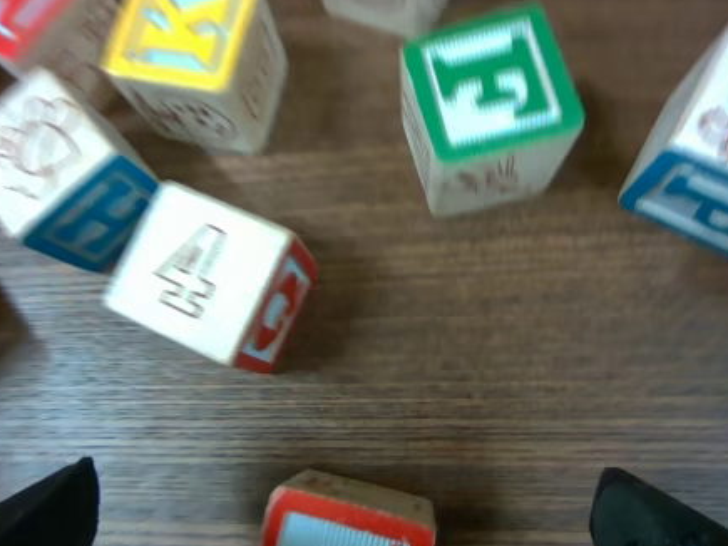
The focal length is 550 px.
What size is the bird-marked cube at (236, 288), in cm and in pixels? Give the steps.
Physical size ≈ 3.9 cm
Endpoints: (132, 240), (296, 316)
Size in the image = √((296 - 132)² + (316 - 240)²) = 181 px
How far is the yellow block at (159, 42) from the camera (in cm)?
12.7
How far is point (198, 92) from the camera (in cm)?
12.0
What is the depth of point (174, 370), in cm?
13.6
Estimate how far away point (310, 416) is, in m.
0.130
